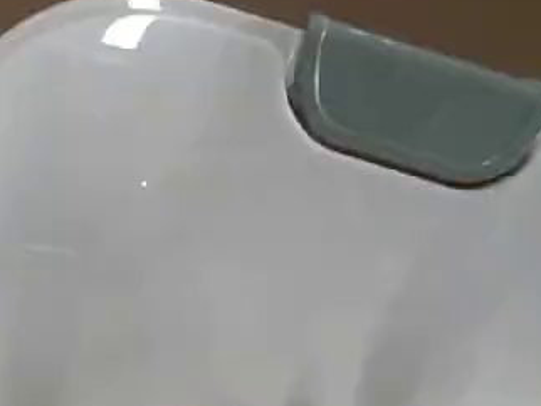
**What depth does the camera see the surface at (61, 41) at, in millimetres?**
It's roughly 165 millimetres from the lens.

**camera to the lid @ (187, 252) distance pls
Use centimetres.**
16.9 centimetres, roughly.

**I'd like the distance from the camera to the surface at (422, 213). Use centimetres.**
That's 17.5 centimetres.

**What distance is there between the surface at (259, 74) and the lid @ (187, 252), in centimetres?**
Roughly 4.9 centimetres.

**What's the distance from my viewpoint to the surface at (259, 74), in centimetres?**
Its depth is about 17.0 centimetres.

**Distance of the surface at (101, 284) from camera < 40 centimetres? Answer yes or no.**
yes

